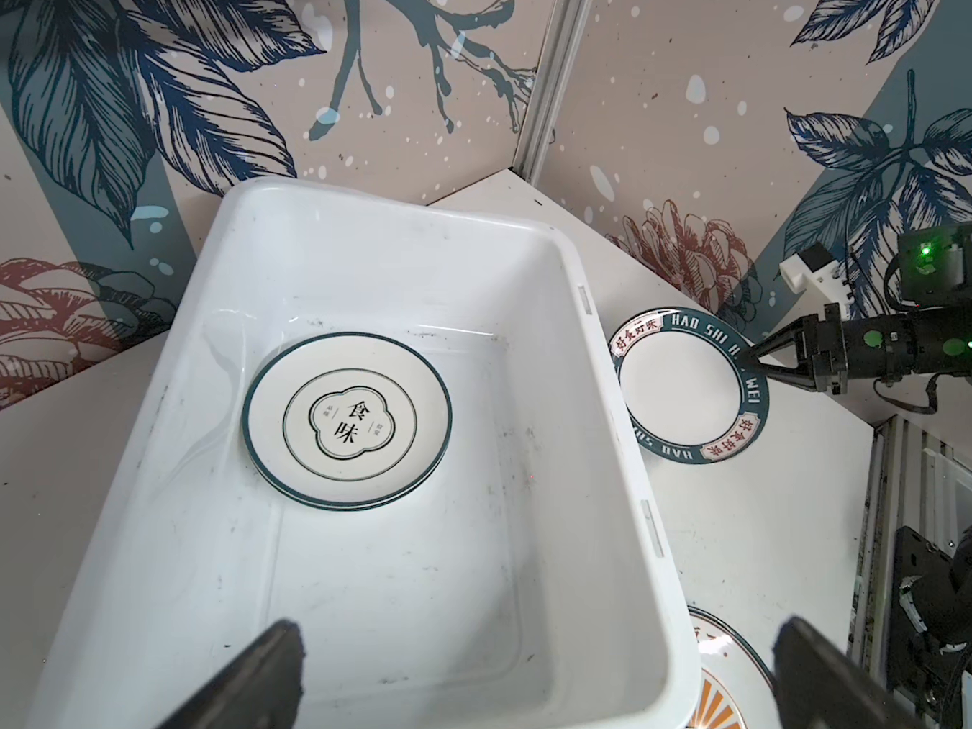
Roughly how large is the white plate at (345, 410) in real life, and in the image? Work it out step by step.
True span ≈ 16.9 cm
Edge pixels: (320, 337), (376, 505)
Span in pixels = √((376 - 320)² + (505 - 337)²) = 177 px
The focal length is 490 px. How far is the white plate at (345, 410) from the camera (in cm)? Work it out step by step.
Distance = focal length · true span / span in pixels = 490 · 16.9 / 177 = 46.8 cm
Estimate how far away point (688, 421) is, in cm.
52.8
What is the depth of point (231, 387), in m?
0.392
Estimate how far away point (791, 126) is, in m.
0.637
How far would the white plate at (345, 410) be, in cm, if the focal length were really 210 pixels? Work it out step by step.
Distance = focal length · true span / span in pixels = 210 · 16.9 / 177 = 20.1 cm
